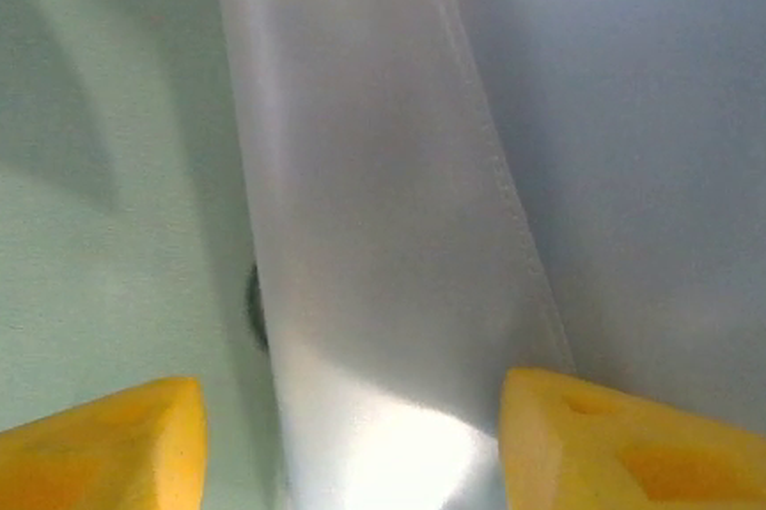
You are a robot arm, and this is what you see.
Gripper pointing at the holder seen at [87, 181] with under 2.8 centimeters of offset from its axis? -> Nope.
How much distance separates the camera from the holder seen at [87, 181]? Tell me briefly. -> Depth: 11.3 centimeters.
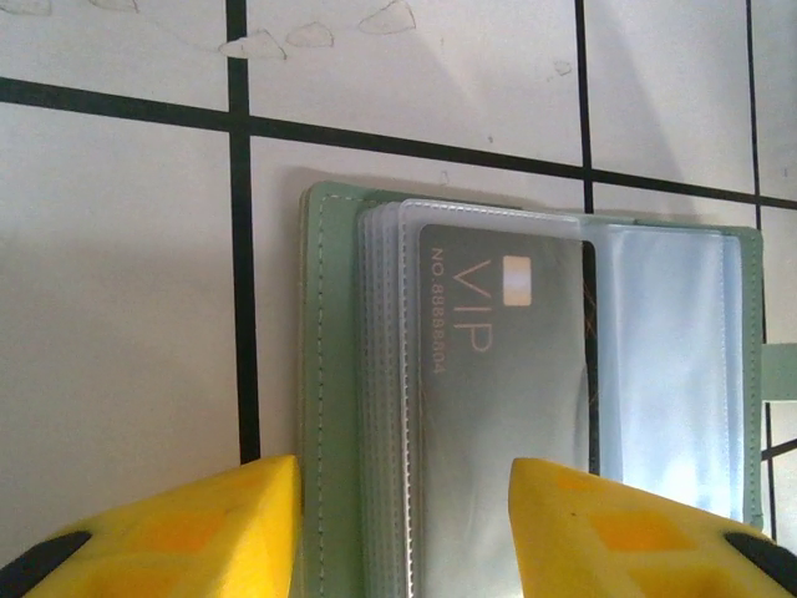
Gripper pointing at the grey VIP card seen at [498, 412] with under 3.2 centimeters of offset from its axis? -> Yep.
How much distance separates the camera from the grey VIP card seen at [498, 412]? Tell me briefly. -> Depth: 10.6 centimeters.
